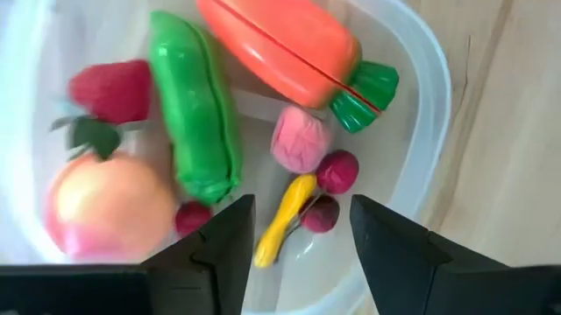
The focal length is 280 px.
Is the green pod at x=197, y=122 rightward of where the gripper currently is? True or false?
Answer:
False.
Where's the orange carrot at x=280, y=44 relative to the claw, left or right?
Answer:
Left.
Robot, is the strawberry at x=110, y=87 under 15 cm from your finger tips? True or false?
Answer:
True.
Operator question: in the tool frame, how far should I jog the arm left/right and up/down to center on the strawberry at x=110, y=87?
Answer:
78 mm to the left; 44 mm up.
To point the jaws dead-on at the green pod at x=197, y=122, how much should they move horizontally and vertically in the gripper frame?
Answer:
45 mm to the left; 30 mm up.
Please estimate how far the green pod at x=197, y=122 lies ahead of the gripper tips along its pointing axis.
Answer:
17 mm.
